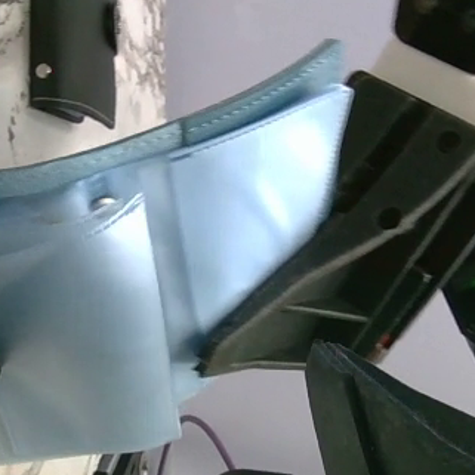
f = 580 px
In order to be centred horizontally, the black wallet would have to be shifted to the right.
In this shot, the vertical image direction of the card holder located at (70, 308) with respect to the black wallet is down.
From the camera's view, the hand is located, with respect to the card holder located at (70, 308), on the right.
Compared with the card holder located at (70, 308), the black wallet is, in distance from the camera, farther.
